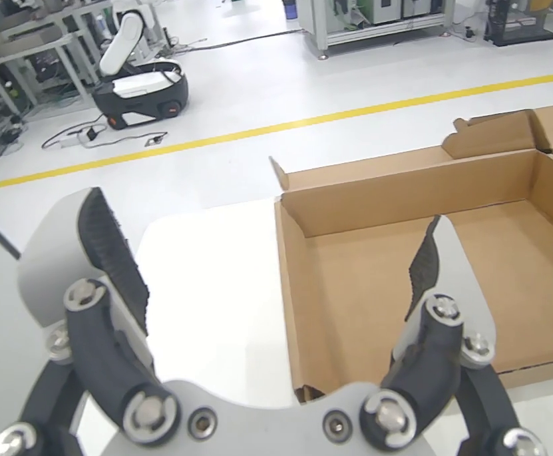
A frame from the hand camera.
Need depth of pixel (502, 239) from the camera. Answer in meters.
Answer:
Somewhere near 0.360 m.
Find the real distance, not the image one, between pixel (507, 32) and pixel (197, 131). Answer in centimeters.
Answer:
Somewhere around 252.7 cm.
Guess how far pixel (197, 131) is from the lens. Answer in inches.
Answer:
Around 86.3 in.
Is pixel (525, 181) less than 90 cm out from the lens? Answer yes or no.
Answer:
yes
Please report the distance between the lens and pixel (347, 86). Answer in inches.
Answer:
Close to 89.4 in.
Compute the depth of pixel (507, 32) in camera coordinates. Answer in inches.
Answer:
91.3 in, roughly.
